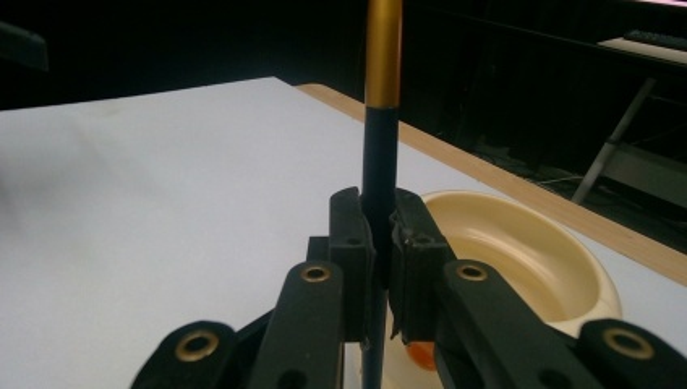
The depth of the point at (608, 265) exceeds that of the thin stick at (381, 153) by twenty-two centimetres.
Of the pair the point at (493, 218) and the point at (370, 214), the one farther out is the point at (493, 218).
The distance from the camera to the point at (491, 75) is one hundred forty-five centimetres.
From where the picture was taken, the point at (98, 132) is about thirty-eight centimetres away.
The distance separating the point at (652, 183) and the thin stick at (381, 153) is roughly one hundred seventy-eight centimetres.
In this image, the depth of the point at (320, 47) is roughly one hundred forty centimetres.
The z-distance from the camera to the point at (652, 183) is one hundred thirty-nine centimetres.
